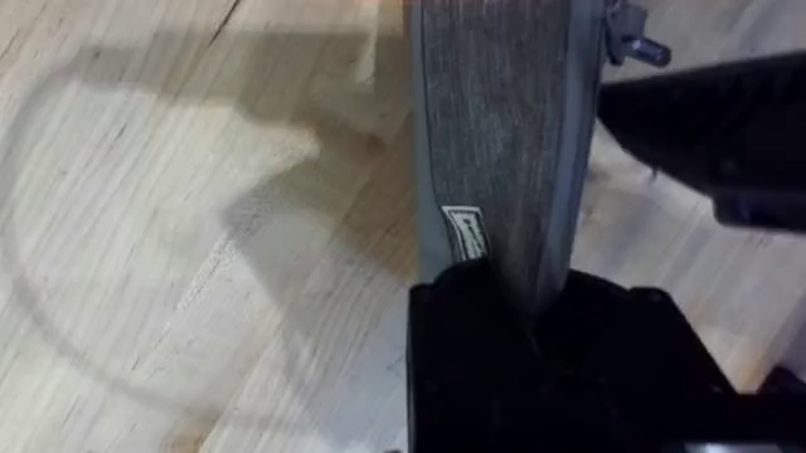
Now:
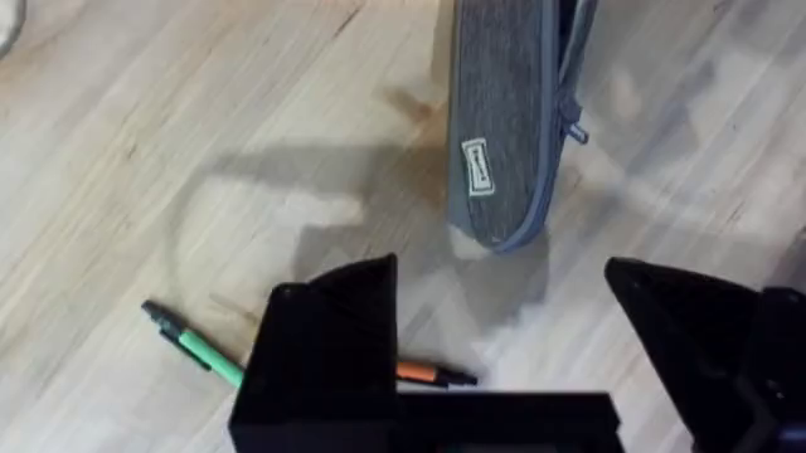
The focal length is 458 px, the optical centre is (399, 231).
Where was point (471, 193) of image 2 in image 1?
hidden
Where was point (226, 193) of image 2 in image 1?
[76, 311]
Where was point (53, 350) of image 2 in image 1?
out of view
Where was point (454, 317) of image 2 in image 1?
hidden
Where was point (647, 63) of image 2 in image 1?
[678, 37]
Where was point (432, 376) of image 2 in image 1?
out of view
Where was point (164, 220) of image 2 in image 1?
out of view
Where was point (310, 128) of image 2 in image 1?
[197, 193]
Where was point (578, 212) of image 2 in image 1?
[590, 254]
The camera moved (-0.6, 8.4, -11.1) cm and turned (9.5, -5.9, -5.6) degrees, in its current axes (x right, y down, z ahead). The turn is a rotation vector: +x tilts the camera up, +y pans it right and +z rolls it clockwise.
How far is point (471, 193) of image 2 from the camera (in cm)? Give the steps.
In image 1: hidden, so can't triangulate
Depth ~ 30.8 cm
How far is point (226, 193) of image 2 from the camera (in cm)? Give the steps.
In image 1: (76, 311)
Lens distortion: small
Without the rotation = (76, 311) rotated by (-9.5, 5.9, 5.6) degrees = (122, 355)
Disparity in y = 355 - 193 = 162 px
Pixels from centre = 355 - 231 = 124 px
Depth = (focal length * move down - pixels from centre * move ahead) / disparity = (458 * 8.4 - 124 * (-11.1)) / 162 = (3847.2 - (-1376.4)) / 162 = 5223.6 / 162 = 32.2 cm
